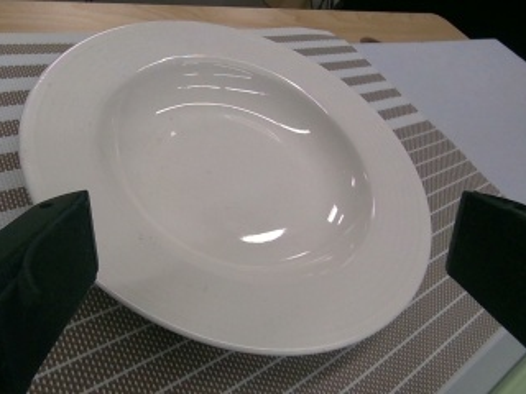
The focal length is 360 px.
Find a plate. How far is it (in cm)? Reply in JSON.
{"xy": [237, 160], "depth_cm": 21.6}
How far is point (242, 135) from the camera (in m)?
0.23
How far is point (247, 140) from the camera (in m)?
0.23
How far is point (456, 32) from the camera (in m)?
0.56
